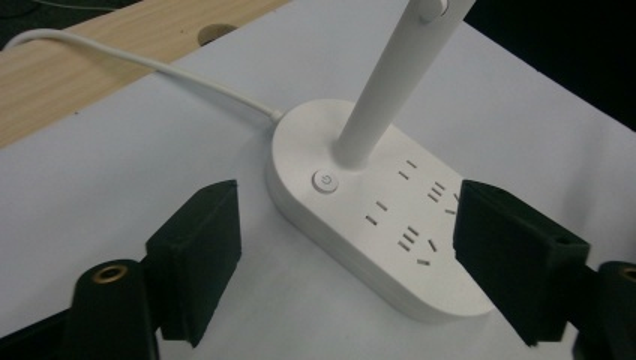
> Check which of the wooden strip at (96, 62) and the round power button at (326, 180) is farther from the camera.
The wooden strip, by depth.
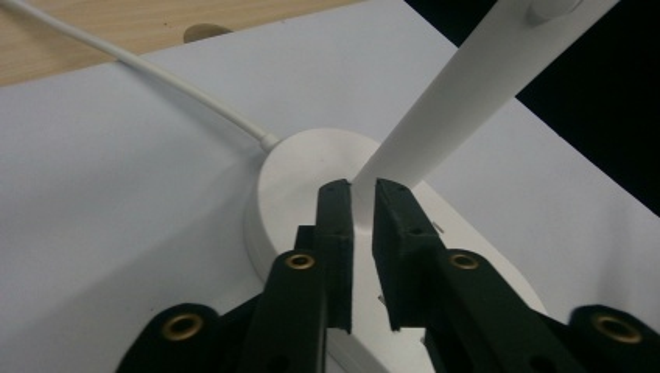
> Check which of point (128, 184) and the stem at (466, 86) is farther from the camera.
Point (128, 184), by depth.
